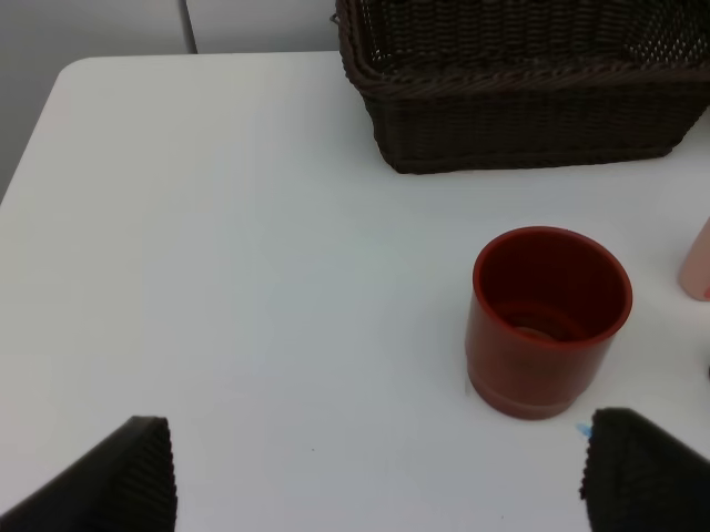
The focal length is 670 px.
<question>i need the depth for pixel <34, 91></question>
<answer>753 mm</answer>
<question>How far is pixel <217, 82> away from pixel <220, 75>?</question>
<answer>11 mm</answer>
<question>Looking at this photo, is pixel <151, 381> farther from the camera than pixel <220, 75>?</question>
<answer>No</answer>
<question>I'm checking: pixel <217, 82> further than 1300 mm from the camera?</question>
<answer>No</answer>
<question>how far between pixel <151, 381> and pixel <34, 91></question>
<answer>480 mm</answer>
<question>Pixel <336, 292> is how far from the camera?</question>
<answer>478 mm</answer>
